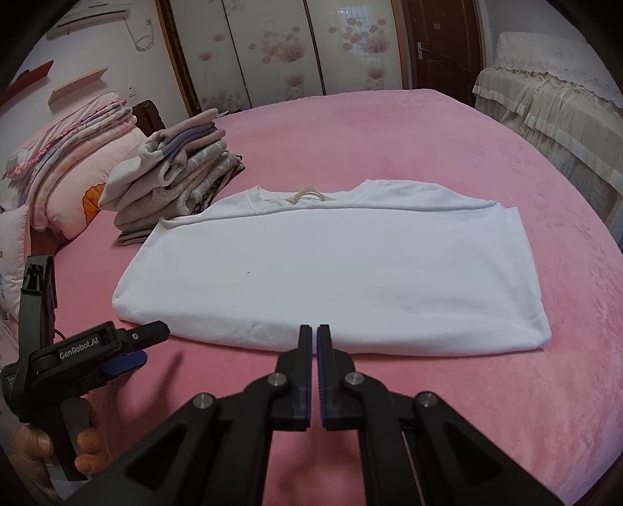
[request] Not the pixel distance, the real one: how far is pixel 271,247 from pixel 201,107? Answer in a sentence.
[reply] Pixel 271,247 and pixel 201,107 are 253.2 centimetres apart.
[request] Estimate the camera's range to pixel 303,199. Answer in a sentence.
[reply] Measured from the camera, pixel 303,199 is 31.9 centimetres away.
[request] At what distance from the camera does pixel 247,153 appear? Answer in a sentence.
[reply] From the viewpoint of this photo, pixel 247,153 is 55.8 centimetres away.
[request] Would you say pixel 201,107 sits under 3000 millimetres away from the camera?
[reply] yes
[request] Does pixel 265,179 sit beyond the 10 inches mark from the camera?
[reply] yes
